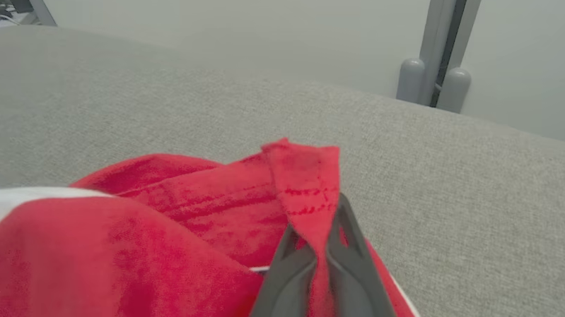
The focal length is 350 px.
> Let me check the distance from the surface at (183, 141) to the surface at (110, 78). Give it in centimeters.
about 13.7cm
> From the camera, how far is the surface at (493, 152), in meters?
about 0.233m
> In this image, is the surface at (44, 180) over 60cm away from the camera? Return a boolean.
false
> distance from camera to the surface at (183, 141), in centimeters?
about 25.6cm
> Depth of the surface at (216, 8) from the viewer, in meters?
about 0.696m
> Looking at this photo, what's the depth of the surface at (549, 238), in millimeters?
about 175mm
